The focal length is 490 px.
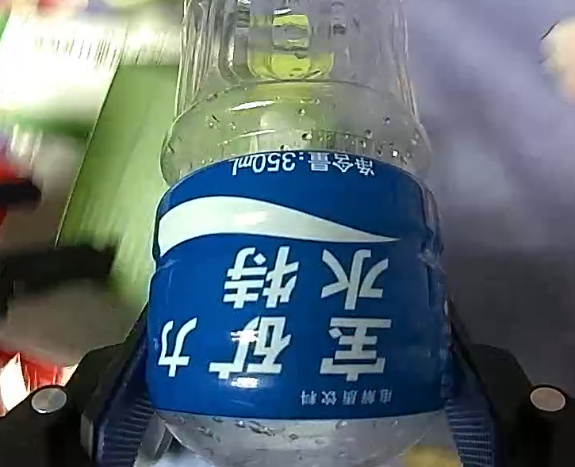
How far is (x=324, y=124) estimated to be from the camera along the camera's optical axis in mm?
90

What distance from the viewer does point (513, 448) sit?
0.225 feet

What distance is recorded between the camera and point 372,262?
8.2cm

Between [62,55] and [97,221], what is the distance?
0.406 feet

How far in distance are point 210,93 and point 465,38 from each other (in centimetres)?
22.8

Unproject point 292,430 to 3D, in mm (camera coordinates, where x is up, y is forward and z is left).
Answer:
(-33, 77, -1)

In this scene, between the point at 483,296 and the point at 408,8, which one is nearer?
the point at 483,296

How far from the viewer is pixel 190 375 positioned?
0.268 ft

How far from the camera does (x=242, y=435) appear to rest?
7.9cm

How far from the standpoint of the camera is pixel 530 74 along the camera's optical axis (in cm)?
24.9

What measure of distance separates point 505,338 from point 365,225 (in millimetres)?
159

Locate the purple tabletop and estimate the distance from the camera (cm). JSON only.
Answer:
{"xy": [530, 243], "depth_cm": 21.8}

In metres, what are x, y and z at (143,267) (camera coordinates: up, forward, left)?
(-0.014, 0.189, 0.057)

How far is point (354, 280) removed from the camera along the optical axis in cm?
8.1

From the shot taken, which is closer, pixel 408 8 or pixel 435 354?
pixel 435 354

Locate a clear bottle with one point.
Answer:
[296, 227]

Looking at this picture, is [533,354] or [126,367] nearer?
[126,367]

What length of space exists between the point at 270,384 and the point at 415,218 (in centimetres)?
4.0

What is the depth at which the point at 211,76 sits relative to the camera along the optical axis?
0.333ft
